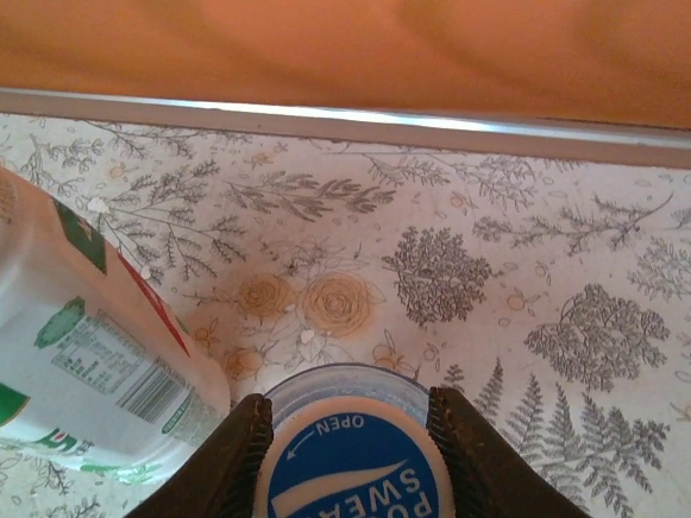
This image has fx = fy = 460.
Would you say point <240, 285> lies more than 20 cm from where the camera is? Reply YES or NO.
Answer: YES
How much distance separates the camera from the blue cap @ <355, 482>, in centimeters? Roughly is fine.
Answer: 7 cm, roughly.
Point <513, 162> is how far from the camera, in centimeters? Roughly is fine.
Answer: Roughly 30 cm.
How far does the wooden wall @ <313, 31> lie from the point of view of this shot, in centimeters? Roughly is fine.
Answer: Approximately 30 cm.
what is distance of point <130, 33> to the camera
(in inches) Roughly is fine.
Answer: The depth is 13 in.
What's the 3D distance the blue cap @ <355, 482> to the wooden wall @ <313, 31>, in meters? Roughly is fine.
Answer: Estimated: 0.30 m.
